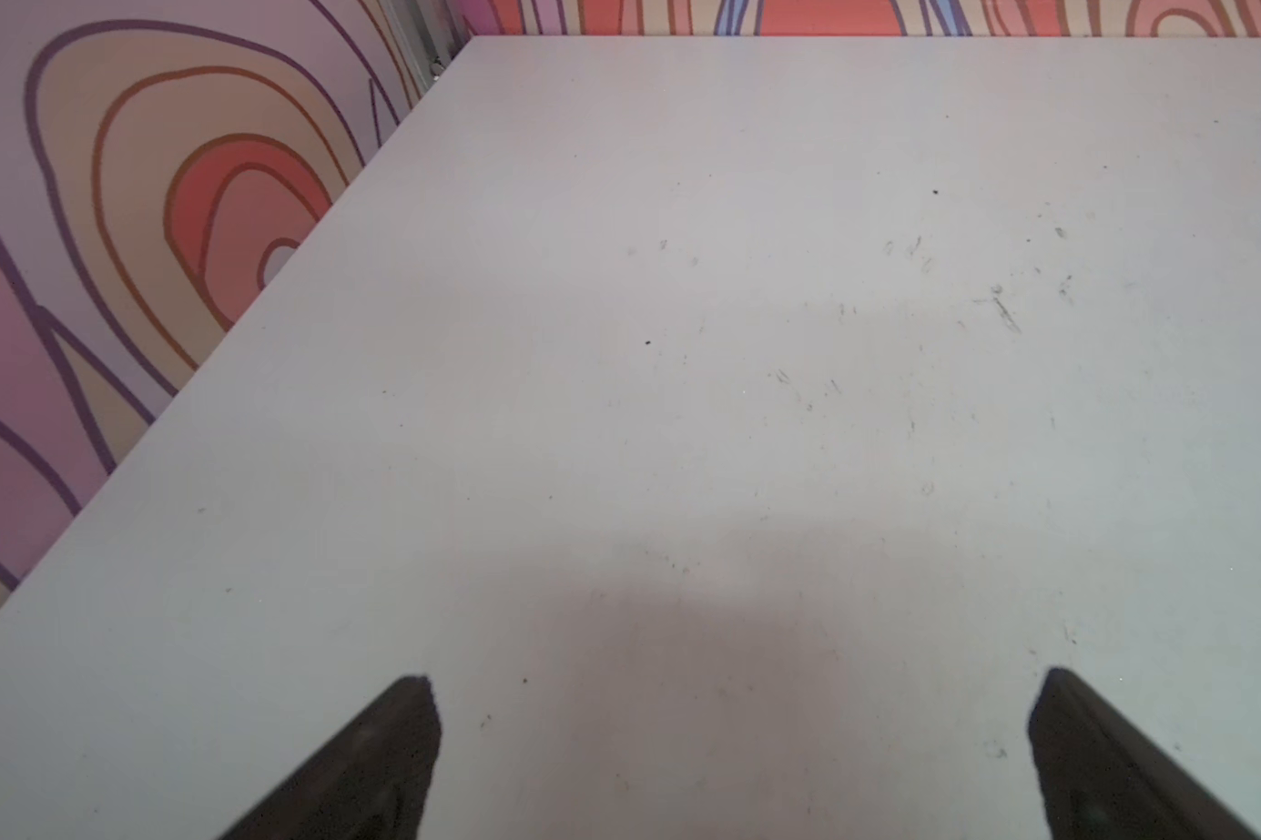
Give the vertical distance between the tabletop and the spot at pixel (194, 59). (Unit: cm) Its height is 5.1 cm.
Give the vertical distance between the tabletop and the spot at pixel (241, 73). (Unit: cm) Its height is 3.5 cm.
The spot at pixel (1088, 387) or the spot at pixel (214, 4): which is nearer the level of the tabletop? The spot at pixel (1088, 387) is lower.
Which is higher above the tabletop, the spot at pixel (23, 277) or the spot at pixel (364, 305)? It's the spot at pixel (23, 277).
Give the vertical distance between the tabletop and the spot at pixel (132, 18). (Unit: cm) Its height is 7.4 cm.
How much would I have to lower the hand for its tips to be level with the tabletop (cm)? The tips are 6.6 cm up.
